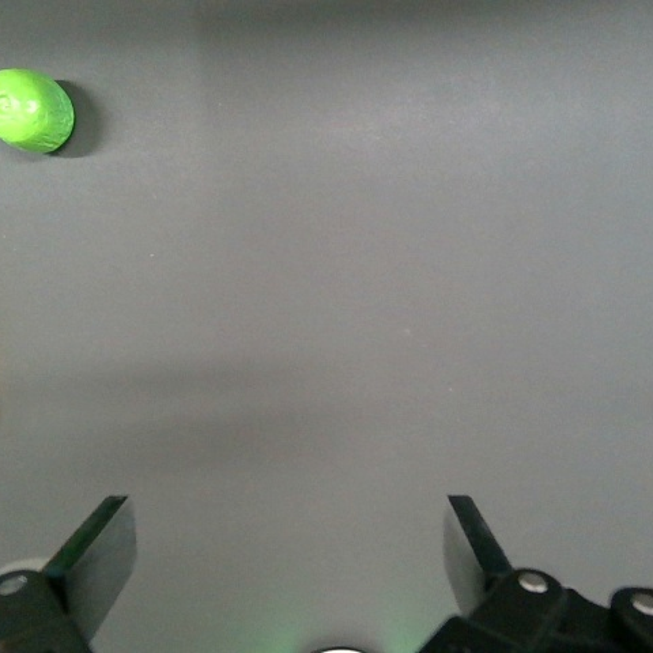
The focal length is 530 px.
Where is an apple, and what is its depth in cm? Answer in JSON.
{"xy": [26, 109], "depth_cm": 47.7}
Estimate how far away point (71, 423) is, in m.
0.618
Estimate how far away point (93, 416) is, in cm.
61.5
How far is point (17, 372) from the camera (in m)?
0.604
